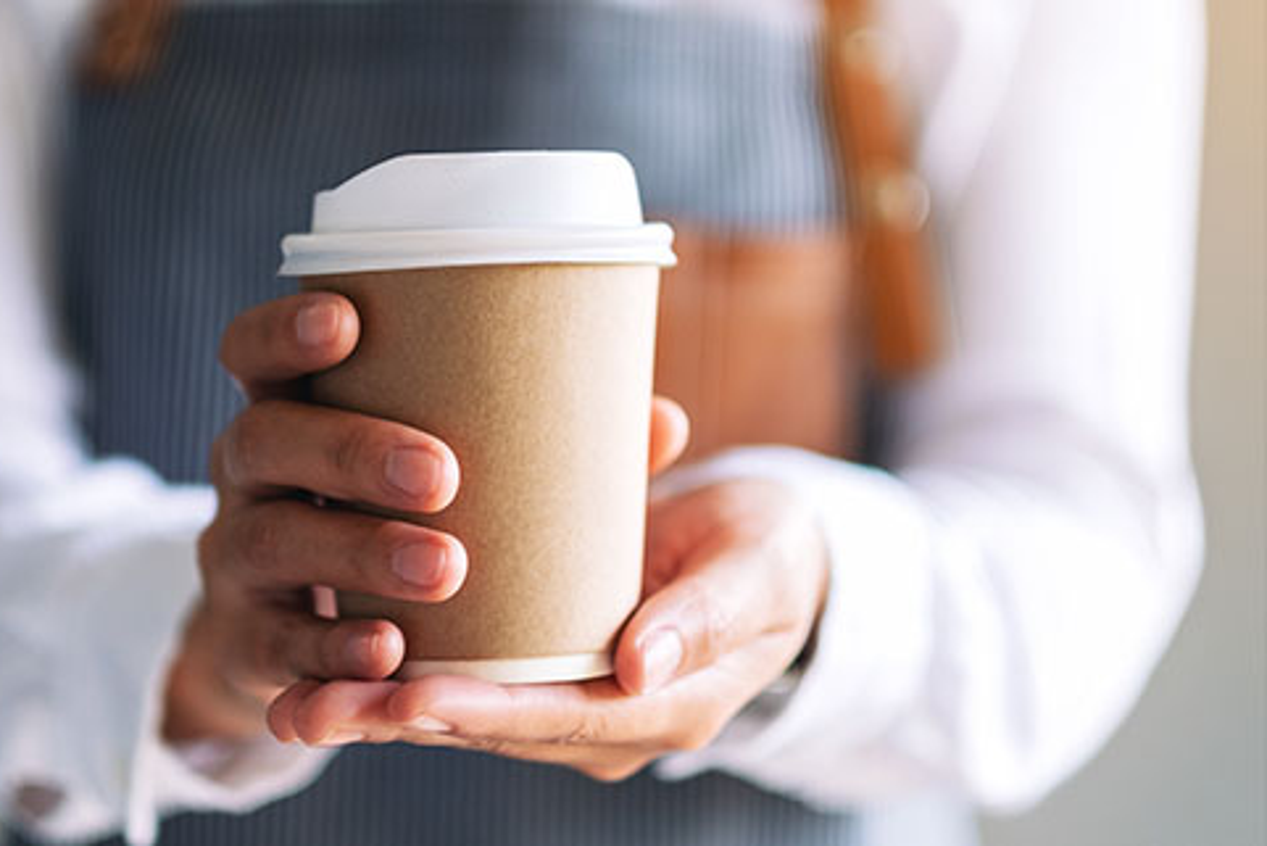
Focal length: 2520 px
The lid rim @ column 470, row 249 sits 536 millimeters from the camera.
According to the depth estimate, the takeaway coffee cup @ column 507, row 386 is 552 millimeters from the camera.
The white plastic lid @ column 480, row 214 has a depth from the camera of 535 millimeters.
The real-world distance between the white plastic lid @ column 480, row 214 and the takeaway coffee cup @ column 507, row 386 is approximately 40 millimeters.
